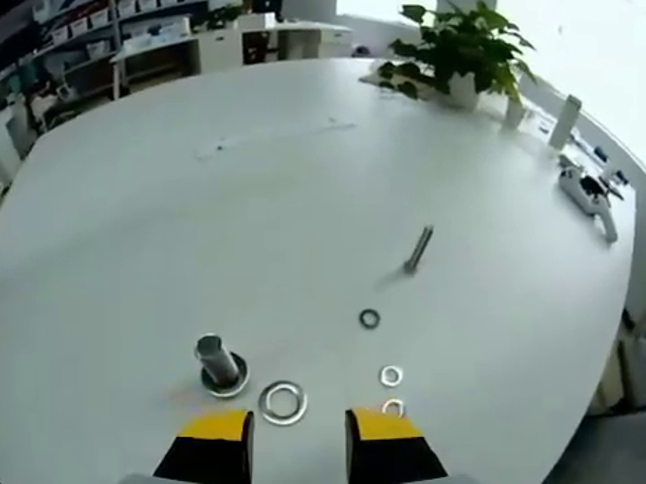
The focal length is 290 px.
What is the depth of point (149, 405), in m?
0.20
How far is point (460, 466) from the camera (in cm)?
17.5
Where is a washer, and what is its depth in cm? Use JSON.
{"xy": [283, 420], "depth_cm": 20.1}
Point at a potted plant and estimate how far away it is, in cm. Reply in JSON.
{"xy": [467, 67], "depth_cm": 48.3}
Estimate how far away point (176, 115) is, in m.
0.51
